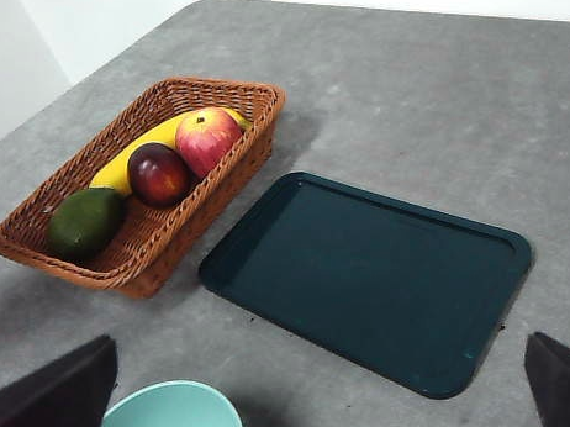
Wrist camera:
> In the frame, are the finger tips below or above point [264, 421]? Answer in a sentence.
The finger tips appear above point [264, 421] in the frame.
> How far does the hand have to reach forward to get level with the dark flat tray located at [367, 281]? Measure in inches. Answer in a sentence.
The fingertips would draw level with the dark flat tray located at [367, 281] after a forward move of 13 inches.
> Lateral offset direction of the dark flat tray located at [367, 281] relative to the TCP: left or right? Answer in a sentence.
To center on the dark flat tray located at [367, 281], the arm must translate right.
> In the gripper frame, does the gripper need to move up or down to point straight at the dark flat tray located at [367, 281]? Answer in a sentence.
To aim directly at the dark flat tray located at [367, 281], the end effector must shift, in its own frame, down.
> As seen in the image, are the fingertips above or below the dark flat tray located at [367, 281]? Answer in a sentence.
The fingertips appear below the dark flat tray located at [367, 281] in the image.
